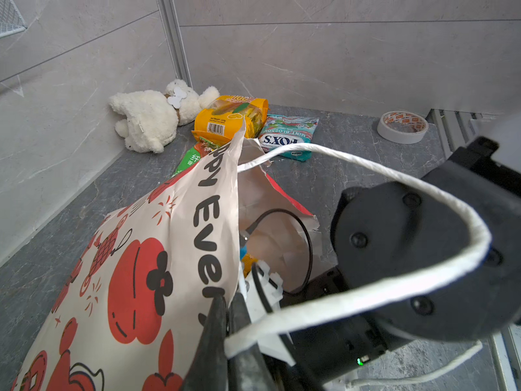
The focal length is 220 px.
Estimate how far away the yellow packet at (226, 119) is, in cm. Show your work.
Actual span ~ 16.2 cm
Opposite edges: (196, 116), (262, 124)
Span in pixels = sqrt((262 - 196)**2 + (124 - 116)**2) = 66 px
Distance from the camera = focal length * actual span / span in pixels = 220 * 16.2 / 66 = 54.0 cm
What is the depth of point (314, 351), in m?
0.142
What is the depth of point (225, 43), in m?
0.657
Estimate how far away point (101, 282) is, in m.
0.153
